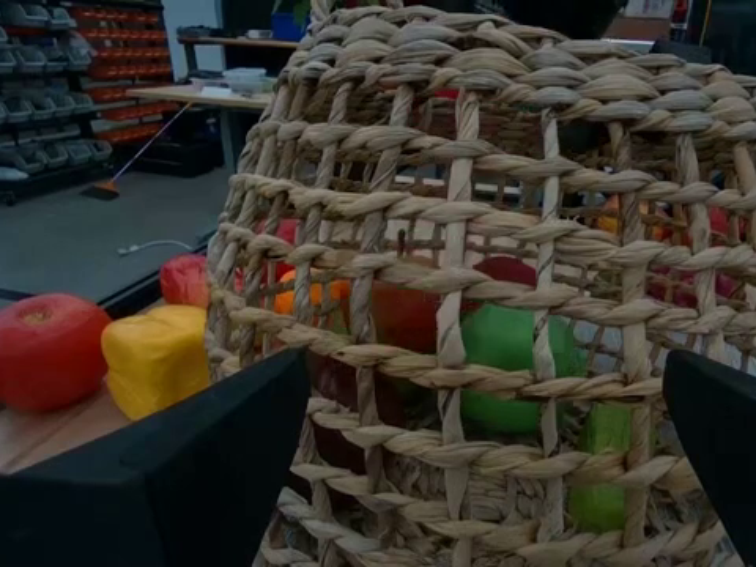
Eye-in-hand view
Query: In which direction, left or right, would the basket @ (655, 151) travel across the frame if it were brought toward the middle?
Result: Left.
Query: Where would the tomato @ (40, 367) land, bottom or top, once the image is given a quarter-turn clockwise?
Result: Top.
